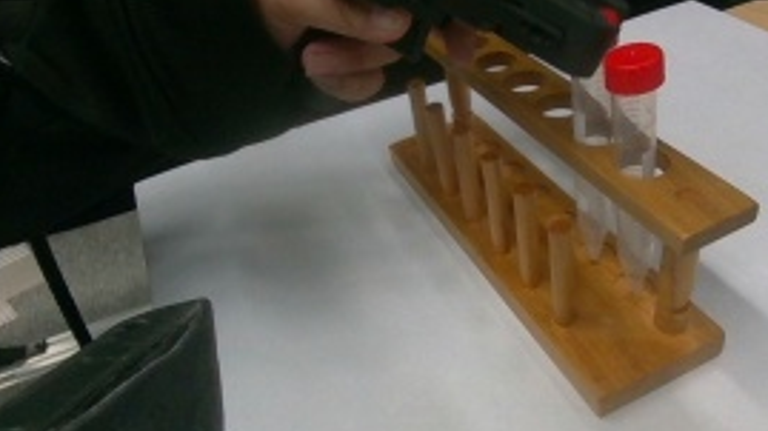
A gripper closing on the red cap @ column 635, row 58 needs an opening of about 20 mm.
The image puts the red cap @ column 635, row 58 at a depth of 217 mm.
